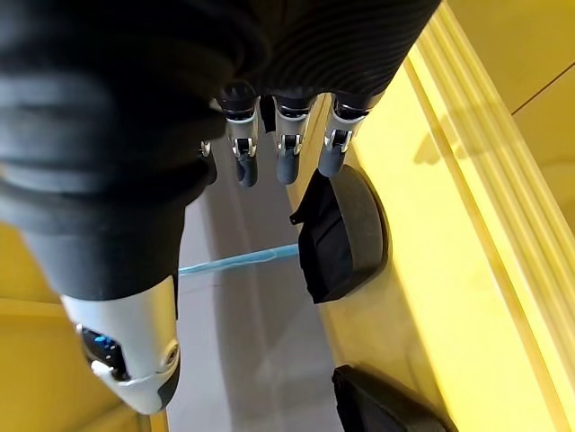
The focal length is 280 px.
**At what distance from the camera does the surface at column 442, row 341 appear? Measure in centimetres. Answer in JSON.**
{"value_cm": 24.8}

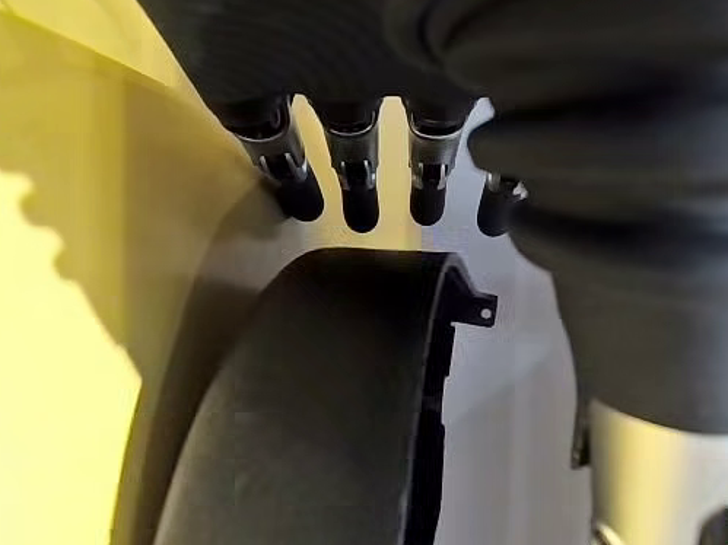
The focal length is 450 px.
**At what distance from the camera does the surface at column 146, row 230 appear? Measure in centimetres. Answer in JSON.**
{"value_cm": 10.5}

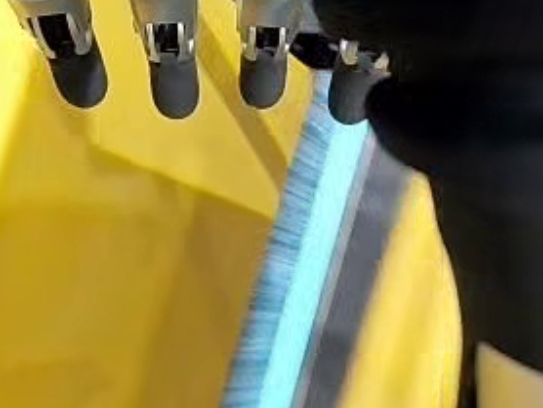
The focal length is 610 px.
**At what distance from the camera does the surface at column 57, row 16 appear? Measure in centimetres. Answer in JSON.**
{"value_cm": 13.7}

